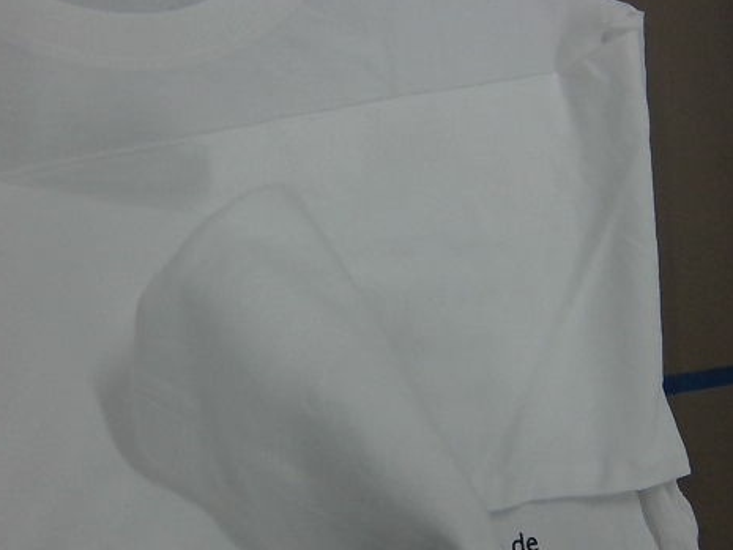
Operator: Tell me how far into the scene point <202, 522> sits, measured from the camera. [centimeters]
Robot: 28.4 cm
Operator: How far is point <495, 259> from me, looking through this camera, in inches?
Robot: 13.7 in
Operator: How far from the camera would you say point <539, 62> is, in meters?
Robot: 0.377 m
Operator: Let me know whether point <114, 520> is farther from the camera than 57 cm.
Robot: No
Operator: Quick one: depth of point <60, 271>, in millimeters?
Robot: 285 mm
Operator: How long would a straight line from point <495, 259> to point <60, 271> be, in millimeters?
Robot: 188 mm
